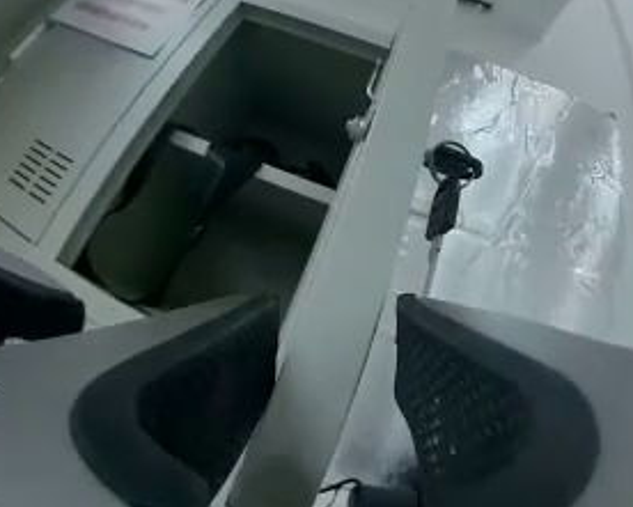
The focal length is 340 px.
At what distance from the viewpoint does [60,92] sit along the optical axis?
1.165 ft

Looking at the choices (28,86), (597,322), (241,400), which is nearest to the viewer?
(241,400)

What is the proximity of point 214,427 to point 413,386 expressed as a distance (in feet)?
0.20

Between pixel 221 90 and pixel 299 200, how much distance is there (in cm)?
23.6

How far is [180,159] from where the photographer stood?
407 mm

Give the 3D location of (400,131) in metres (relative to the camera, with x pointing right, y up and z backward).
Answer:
(0.030, 0.042, -0.115)

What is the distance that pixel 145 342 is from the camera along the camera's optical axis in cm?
8.1

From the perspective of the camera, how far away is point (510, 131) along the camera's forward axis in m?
0.48

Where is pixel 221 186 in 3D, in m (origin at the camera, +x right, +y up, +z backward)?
(-0.110, 0.072, -0.389)

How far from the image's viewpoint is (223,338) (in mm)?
93

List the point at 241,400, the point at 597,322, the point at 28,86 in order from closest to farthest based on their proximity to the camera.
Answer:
the point at 241,400 → the point at 28,86 → the point at 597,322

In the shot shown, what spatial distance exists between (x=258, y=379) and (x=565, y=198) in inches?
21.83

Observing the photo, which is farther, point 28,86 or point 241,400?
point 28,86

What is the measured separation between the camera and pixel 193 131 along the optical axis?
47.0 cm

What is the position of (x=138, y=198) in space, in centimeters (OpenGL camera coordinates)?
(-21.1, 5.4, -39.1)

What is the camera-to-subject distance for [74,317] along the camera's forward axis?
147 millimetres

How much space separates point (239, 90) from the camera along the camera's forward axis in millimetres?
554

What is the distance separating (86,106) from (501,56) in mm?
1236

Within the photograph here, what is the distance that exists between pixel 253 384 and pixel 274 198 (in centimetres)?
35.8

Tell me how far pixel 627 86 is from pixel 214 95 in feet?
5.25

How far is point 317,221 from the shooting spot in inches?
18.65

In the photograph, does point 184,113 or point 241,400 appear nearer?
point 241,400

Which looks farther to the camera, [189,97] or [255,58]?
[255,58]
